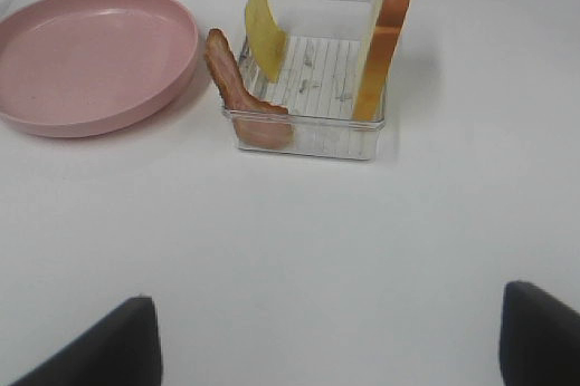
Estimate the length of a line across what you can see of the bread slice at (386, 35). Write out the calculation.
True span: about 2.3 cm
Endpoints: (368, 30), (397, 39)
Span in the image = sqrt((397 - 368)^2 + (39 - 30)^2) = 30 px
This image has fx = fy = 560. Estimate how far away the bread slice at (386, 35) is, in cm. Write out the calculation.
Distance = focal length * true span / span in the image = 560 * 2.3 / 30 = 42.9 cm
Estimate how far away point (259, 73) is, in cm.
52.9
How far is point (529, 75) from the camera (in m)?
0.552
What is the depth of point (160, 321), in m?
0.380
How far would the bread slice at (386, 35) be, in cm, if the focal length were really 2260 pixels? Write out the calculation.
Distance = focal length * true span / span in the image = 2260 * 2.3 / 30 = 173.3 cm
